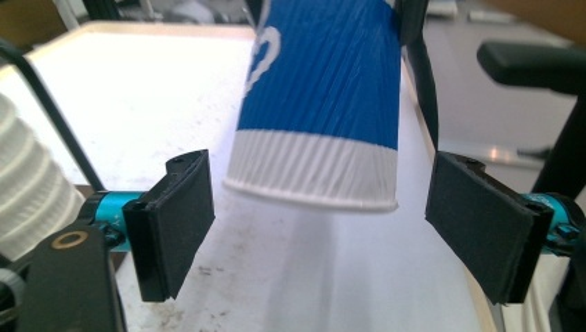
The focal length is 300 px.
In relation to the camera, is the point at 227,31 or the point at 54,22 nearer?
the point at 227,31

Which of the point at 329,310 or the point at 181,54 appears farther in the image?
the point at 181,54

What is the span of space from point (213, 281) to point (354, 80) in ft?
0.48

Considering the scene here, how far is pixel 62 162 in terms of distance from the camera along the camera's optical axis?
263 mm

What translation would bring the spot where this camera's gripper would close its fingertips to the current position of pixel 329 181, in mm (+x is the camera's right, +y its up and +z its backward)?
(2, 2, 14)

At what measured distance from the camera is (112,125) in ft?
0.99

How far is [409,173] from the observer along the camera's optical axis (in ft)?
0.83

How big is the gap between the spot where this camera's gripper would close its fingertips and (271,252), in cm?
10.1

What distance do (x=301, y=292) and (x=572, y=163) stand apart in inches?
15.63

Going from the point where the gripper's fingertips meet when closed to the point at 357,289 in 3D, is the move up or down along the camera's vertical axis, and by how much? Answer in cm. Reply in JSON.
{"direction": "down", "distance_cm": 6.7}

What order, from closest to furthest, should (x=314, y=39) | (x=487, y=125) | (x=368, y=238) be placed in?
1. (x=314, y=39)
2. (x=368, y=238)
3. (x=487, y=125)

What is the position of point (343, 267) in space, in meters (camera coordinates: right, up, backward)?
(0.032, -0.065, -0.191)

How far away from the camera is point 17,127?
143 mm

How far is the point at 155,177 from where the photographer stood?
0.815 feet

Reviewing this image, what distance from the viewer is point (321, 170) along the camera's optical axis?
10.0 centimetres

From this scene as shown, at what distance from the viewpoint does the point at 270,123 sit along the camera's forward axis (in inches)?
4.16

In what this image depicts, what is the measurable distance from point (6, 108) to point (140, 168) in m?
0.12

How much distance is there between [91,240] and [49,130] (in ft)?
1.02

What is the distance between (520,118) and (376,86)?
5.112ft

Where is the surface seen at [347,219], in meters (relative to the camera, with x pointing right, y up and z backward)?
(0.040, -0.039, -0.218)

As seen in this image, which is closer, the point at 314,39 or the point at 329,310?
the point at 314,39

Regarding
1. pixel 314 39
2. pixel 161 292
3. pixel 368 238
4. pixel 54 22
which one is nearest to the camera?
pixel 161 292

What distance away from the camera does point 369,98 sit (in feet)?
0.34

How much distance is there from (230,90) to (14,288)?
0.32 meters

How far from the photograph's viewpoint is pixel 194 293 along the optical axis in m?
0.18

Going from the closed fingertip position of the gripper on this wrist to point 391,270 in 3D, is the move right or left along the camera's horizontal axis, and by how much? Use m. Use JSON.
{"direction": "right", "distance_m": 0.053}

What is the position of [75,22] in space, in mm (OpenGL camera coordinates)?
(-1303, 855, -1779)
